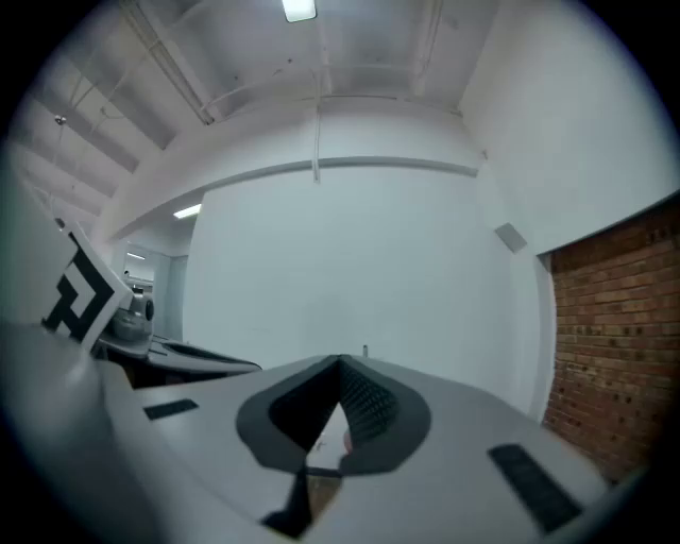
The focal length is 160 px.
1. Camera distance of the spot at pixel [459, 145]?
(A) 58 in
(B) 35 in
(B) 35 in
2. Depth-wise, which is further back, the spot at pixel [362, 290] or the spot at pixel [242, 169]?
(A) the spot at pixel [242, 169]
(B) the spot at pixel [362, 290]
(A) the spot at pixel [242, 169]
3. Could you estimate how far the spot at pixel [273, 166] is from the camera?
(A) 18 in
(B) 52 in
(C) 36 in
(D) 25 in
(C) 36 in
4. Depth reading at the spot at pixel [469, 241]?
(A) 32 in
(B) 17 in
(A) 32 in
